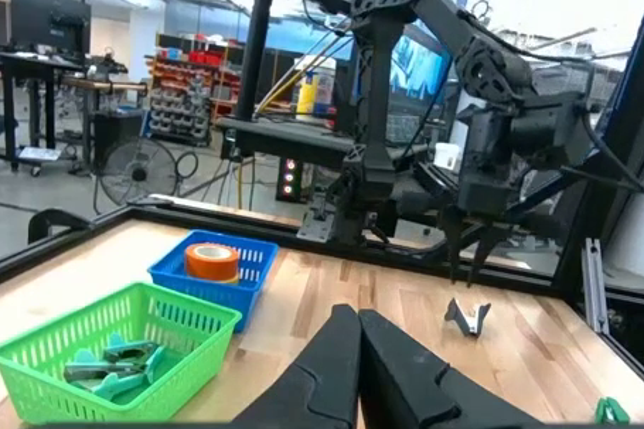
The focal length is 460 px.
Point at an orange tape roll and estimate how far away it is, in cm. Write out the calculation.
Location: (213, 259)
Edges: (186, 263), (237, 263)
Size in pixels = 237 - 186 = 51 px
True size ~ 5.8 cm
Distance = focal length * true size / size in pixels = 460 * 5.8 / 51 = 52.3 cm
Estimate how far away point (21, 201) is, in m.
2.844
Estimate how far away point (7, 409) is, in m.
0.334
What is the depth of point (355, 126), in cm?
68.4
